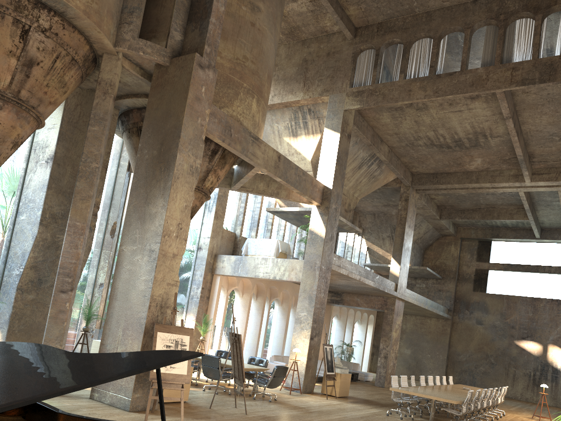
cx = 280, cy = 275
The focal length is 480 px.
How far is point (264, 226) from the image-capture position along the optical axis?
58782 mm

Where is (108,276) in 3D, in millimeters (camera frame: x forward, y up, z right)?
(14108, -11, -5049)

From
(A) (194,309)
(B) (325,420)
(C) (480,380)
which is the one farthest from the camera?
(C) (480,380)

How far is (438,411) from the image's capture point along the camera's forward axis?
14492mm

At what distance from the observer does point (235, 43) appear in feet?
37.0

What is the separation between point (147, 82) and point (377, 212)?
18.2 meters

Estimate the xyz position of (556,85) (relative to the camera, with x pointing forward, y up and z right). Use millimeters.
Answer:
(12983, 5116, 7453)

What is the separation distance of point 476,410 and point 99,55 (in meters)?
12.3

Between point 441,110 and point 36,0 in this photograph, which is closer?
point 36,0

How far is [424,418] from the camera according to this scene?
1295 cm

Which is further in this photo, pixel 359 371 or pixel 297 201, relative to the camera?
pixel 359 371

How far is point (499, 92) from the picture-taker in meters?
12.8

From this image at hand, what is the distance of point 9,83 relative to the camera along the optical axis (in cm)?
802

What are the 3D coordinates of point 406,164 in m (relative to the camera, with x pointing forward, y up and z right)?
(20.24, 4.66, 5.31)

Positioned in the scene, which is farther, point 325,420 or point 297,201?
point 297,201

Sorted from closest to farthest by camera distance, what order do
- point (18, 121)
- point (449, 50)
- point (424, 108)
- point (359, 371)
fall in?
point (18, 121) → point (424, 108) → point (449, 50) → point (359, 371)

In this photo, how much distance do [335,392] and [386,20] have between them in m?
11.4

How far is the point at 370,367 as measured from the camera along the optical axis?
3025 centimetres

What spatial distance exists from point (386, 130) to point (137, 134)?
9419 millimetres

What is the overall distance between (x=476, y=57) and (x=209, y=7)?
46.5ft

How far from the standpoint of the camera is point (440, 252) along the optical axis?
1147 inches

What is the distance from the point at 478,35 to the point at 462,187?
5737 mm

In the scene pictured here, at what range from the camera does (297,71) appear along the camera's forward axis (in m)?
16.3
